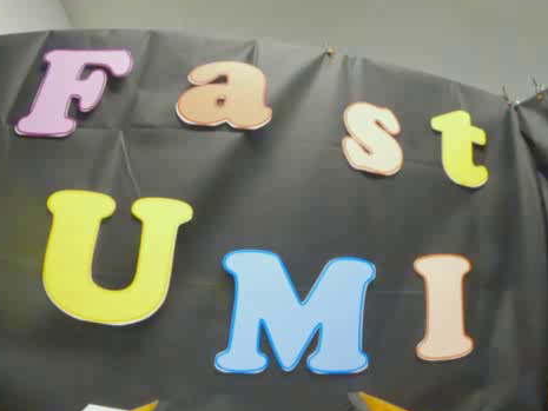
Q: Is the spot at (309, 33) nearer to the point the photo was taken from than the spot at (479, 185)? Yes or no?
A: No
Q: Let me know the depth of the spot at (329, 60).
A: Roughly 109.3 centimetres
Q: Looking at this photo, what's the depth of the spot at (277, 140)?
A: Roughly 95.1 centimetres
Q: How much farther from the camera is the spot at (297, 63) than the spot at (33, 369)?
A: Roughly 44.1 centimetres
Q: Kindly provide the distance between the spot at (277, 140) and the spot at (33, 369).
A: Roughly 85.4 centimetres
